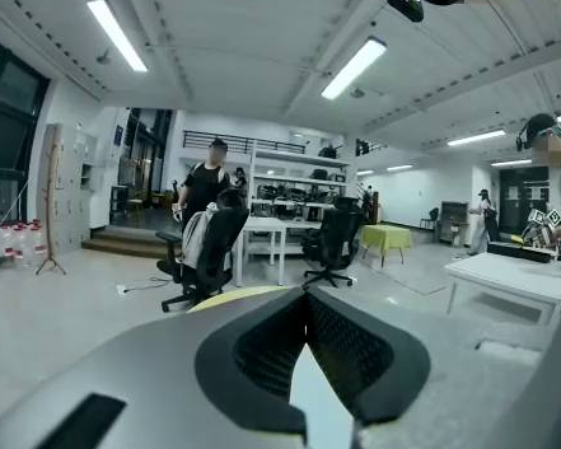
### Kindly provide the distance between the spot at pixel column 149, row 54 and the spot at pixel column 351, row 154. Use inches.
173.0 inches.

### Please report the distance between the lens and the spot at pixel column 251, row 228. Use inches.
92.0 inches.

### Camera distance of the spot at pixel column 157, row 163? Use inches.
231.8 inches.

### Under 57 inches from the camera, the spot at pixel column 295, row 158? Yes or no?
No.

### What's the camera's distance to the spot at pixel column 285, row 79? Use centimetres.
252.3 centimetres.

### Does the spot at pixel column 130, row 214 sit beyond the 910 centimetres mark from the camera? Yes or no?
No.

